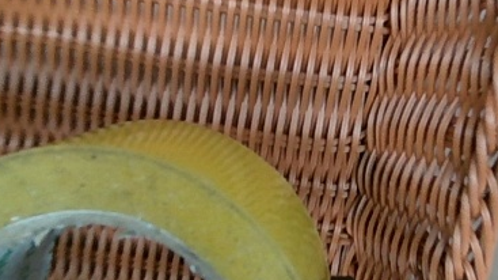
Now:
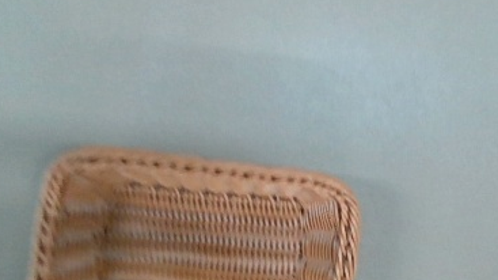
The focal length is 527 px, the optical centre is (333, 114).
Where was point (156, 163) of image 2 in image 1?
out of view
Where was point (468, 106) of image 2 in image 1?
out of view
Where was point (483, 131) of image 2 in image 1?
out of view
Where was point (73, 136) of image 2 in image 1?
out of view
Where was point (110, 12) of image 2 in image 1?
out of view
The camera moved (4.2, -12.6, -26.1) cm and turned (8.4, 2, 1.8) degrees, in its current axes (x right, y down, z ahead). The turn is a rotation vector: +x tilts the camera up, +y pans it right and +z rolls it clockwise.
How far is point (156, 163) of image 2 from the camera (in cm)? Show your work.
Same point in image 1: out of view, so can't triangulate
Estimated depth: about 41.0 cm
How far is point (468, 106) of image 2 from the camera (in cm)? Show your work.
Same point in image 1: out of view, so can't triangulate
Estimated depth: about 49.2 cm
